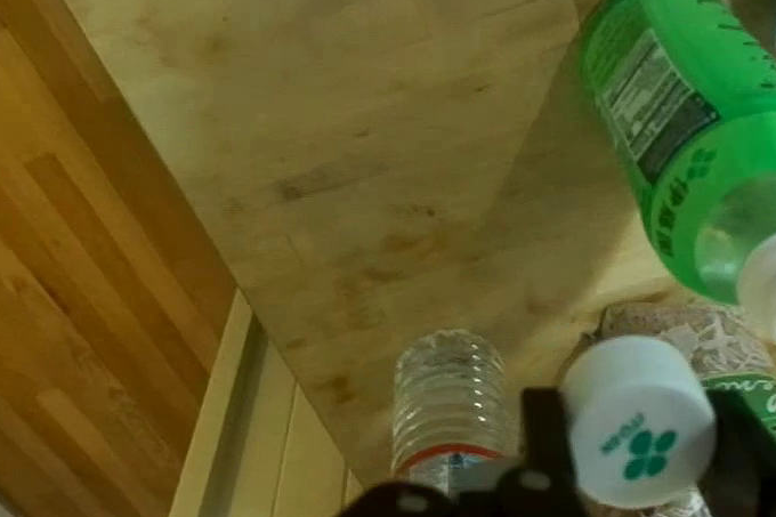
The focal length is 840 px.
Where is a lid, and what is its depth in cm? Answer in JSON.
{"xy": [638, 425], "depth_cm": 15.7}
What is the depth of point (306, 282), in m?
0.441
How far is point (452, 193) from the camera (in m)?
0.415
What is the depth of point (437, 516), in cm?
11.7
